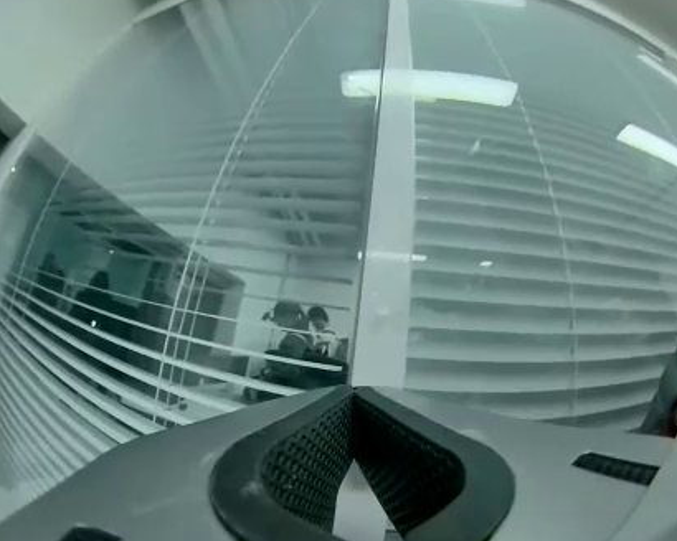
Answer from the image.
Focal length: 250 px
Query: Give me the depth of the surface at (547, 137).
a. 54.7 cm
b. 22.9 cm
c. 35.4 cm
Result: b
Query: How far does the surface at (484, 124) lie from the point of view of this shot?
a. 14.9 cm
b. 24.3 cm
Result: b
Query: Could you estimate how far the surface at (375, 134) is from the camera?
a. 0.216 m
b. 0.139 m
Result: a
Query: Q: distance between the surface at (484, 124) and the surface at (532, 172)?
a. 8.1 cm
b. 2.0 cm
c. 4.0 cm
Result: a
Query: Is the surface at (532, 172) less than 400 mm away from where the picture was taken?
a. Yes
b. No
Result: a
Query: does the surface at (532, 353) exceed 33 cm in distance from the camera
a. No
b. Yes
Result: a
